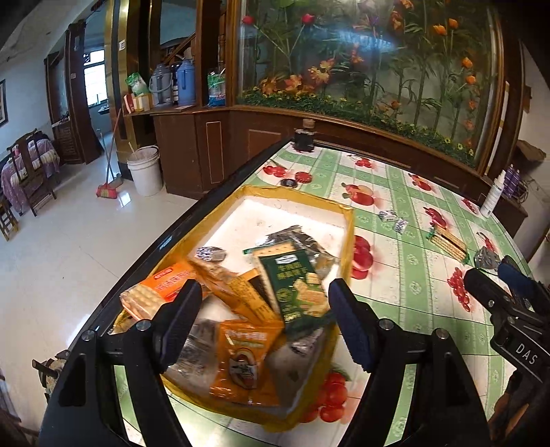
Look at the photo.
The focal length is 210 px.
* **the yellow-rimmed tray at pixel column 347, row 240 camera depth:** 25.5 centimeters
* **the point at column 441, row 280 observed depth:** 24.1 centimeters
* **depth to the point at column 152, row 77:** 110.7 centimeters
* **Euclidean distance the yellow-rimmed tray at pixel column 347, row 240 to the piled snack packets at pixel column 261, row 295:** 12.9 centimeters
* **the piled snack packets at pixel column 261, row 295 compared to the point at column 222, row 123, nearer:** the piled snack packets at pixel column 261, row 295
* **the point at column 400, row 117-the point at column 297, row 197 closer to camera:** the point at column 297, row 197
* **measured depth of the point at column 306, row 68:** 98.3 centimeters
